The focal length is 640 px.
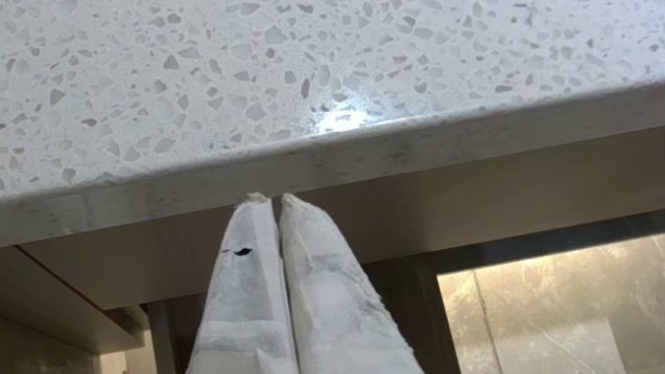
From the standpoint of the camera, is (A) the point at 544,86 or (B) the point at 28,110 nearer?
(B) the point at 28,110

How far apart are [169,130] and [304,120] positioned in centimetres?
3.2

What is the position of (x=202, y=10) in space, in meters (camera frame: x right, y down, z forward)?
(-0.034, -0.044, 0.161)

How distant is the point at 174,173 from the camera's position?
148 millimetres

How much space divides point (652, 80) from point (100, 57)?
0.135m

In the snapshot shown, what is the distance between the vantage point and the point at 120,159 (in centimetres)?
14.5

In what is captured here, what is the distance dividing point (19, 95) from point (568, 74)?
13.4 cm

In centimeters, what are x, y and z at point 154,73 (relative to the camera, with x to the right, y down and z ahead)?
(-4.4, -2.8, 15.4)

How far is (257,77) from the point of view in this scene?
0.157 meters

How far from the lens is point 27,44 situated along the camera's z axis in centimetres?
15.2

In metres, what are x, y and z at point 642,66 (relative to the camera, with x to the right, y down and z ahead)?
(0.074, -0.029, 0.175)

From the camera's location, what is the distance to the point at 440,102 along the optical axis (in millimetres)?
162

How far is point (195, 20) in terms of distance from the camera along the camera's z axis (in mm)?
160

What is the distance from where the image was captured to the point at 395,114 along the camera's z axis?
0.159m

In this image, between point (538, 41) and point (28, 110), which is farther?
point (538, 41)

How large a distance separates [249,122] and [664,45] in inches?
4.13

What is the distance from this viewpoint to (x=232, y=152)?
0.492 feet

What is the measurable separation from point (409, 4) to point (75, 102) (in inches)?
3.43

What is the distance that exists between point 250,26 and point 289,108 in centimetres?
2.4

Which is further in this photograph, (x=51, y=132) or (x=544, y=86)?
(x=544, y=86)

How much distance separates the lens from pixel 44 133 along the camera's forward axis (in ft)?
0.474
